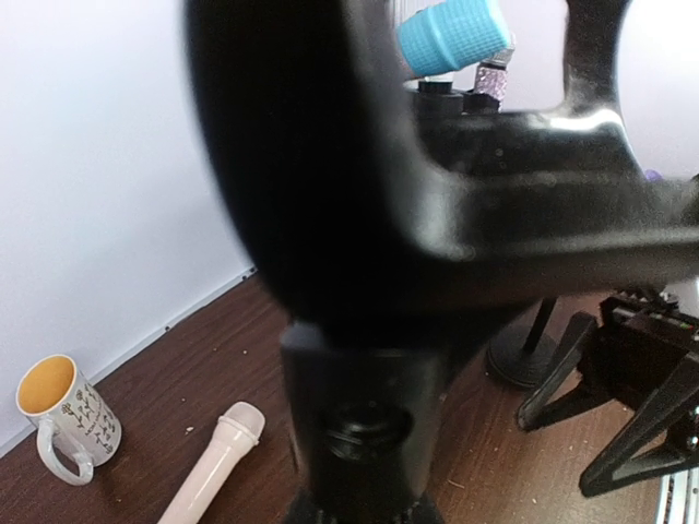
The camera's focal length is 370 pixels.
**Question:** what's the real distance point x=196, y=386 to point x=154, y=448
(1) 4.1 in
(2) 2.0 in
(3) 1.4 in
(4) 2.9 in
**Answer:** 1

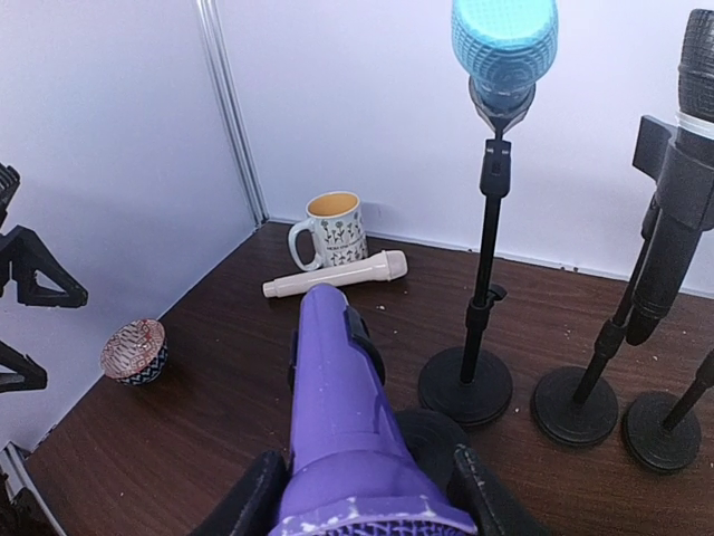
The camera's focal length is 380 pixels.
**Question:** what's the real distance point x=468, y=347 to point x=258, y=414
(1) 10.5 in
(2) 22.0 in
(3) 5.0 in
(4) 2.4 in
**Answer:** 1

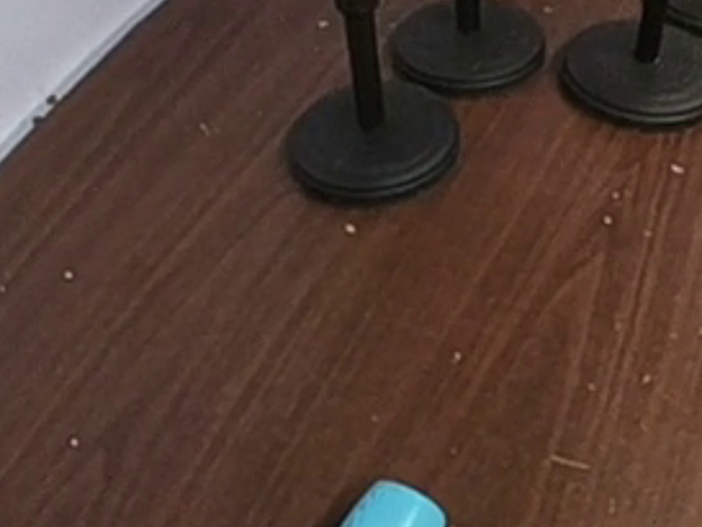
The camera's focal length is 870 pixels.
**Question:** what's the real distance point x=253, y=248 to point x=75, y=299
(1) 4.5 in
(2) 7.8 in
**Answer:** 1

